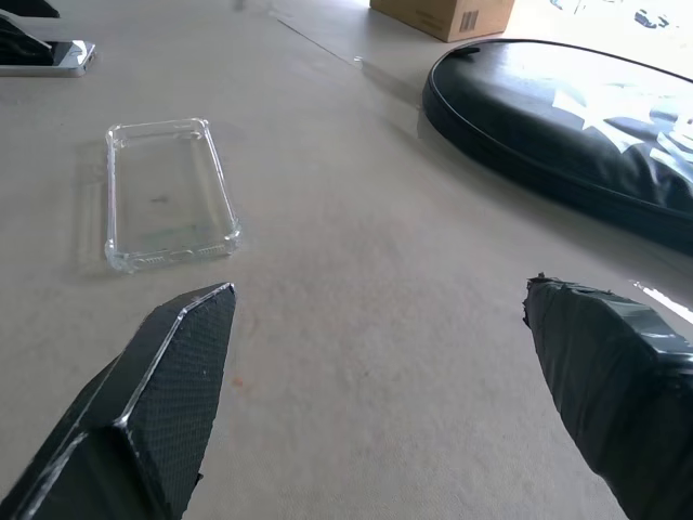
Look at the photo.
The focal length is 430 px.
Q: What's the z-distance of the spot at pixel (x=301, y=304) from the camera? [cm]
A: roughly 19.0 cm
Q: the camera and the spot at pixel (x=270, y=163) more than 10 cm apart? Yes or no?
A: yes
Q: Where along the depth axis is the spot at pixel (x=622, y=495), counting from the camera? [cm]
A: roughly 6.8 cm
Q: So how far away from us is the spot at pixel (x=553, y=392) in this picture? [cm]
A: roughly 8.9 cm
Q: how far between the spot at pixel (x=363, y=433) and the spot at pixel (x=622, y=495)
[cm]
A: roughly 9.4 cm
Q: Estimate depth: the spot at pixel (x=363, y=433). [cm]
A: roughly 15.1 cm
